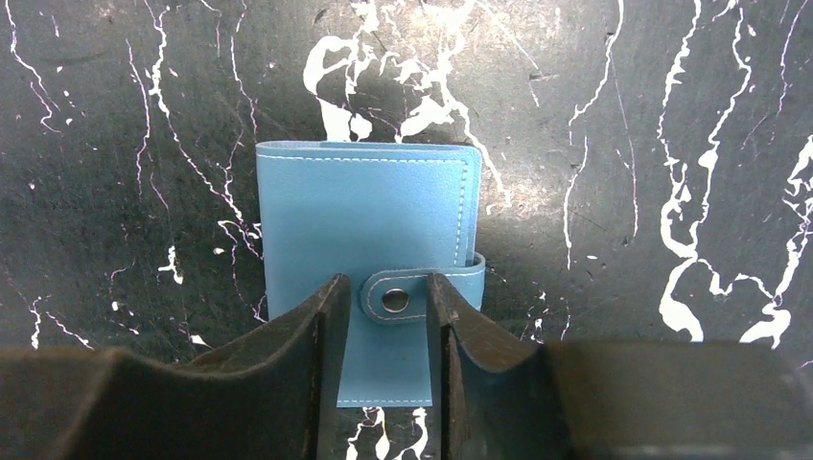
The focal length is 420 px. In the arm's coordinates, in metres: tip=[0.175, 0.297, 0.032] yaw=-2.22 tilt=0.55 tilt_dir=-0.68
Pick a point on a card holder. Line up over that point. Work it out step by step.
Card holder: at (368, 205)
Where the gripper would land: (385, 283)
Error right in the picture ~ -0.005 m
Error up in the picture ~ 0.029 m
Picture right, in the arm's axes = (cos(yaw), sin(yaw)) = (cos(-2.22), sin(-2.22)) = (-0.605, -0.797)
Picture up, in the arm's axes = (-sin(yaw), cos(yaw)) = (0.797, -0.605)
Move = error right * picture right + error up * picture up = -0.005 * (-0.605, -0.797) + 0.029 * (0.797, -0.605) = (0.026, -0.014) m
New position = tip + move = (0.175, 0.297) + (0.026, -0.014) = (0.201, 0.283) m
Distance to move = sqrt(0.026**2 + (-0.014)**2) = 0.030 m
Lined up before the move (within 0.02 m)? 0.030 >= 0.02, so no
